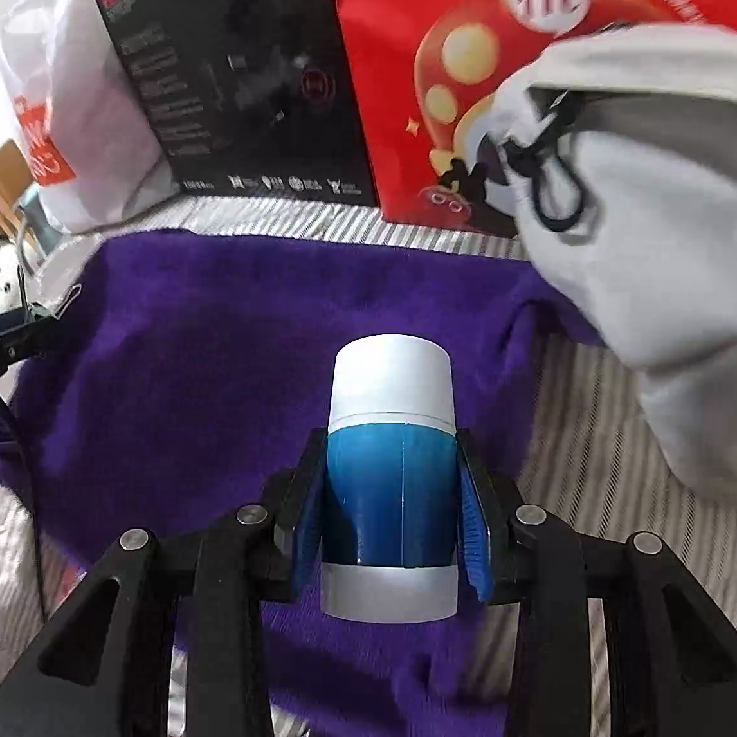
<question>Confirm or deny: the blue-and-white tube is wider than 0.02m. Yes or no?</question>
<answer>Yes</answer>
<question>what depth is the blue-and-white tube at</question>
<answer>~0.10m</answer>
